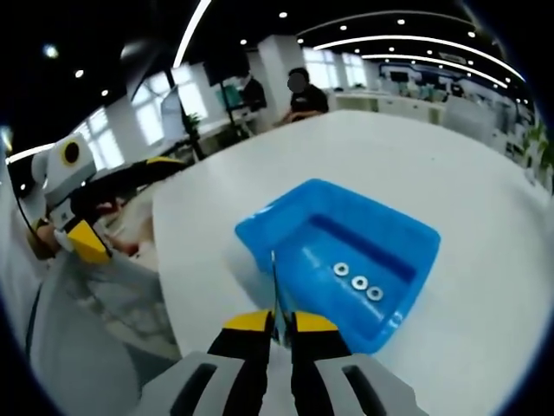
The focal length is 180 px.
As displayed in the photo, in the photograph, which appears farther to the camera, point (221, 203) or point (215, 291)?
point (221, 203)

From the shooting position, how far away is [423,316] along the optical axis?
11.4 cm

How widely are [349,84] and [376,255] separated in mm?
6104

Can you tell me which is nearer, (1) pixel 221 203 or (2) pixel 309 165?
(1) pixel 221 203

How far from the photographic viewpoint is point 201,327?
158 millimetres

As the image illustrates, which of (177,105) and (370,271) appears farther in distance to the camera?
(177,105)

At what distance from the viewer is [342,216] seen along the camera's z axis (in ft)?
0.691

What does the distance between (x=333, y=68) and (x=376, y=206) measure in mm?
5727

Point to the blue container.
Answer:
(257, 245)

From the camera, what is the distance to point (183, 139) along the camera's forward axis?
61.9 centimetres

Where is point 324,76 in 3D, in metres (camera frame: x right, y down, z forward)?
(1.209, -3.880, 3.705)

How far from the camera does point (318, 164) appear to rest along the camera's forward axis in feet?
1.275

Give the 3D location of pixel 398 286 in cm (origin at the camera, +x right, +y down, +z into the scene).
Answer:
(11.8, 6.5, 14.5)

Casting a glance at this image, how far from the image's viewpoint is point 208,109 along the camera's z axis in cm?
303.3

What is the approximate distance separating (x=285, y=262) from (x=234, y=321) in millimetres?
124

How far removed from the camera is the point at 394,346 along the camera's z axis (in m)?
0.106

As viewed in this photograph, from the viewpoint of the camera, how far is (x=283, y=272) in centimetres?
19.4

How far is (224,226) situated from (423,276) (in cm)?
27.1
